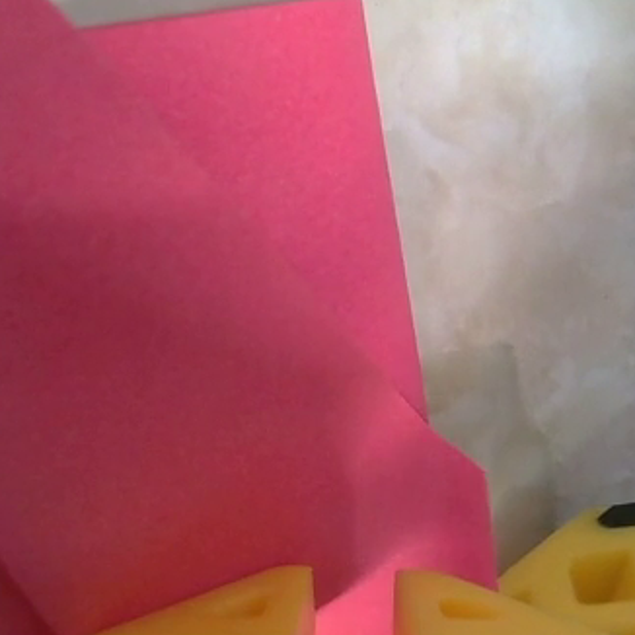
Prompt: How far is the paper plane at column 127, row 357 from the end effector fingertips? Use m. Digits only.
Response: 0.044

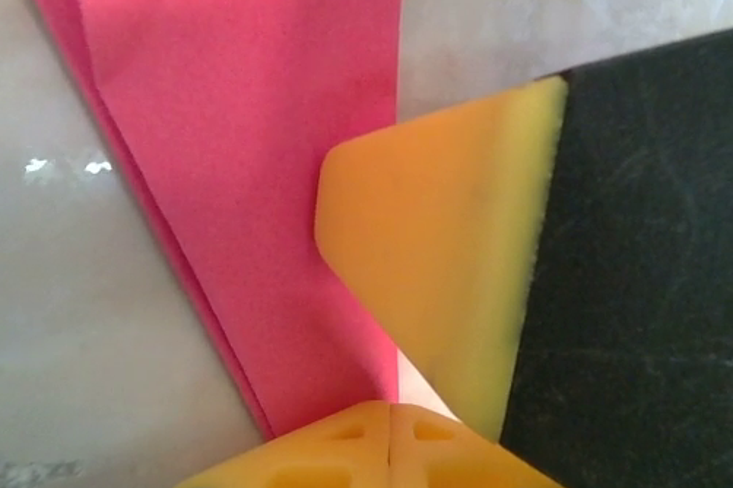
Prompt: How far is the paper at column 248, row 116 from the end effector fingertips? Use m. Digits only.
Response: 0.055

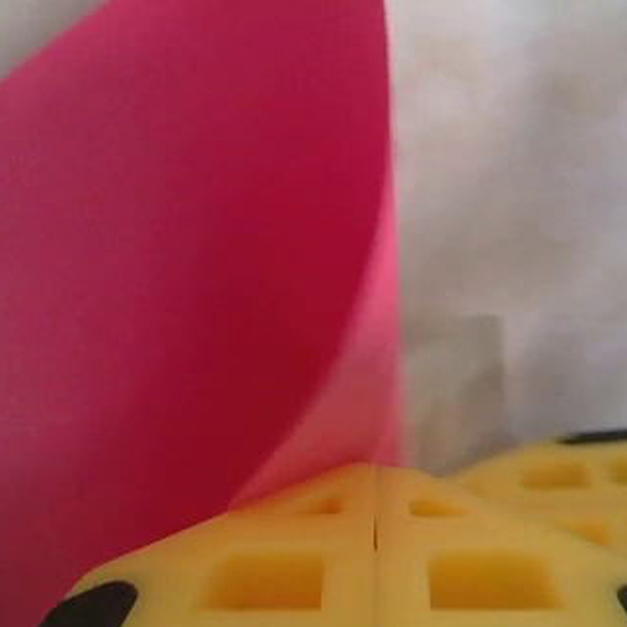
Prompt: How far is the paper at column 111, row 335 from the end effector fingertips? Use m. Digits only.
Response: 0.039

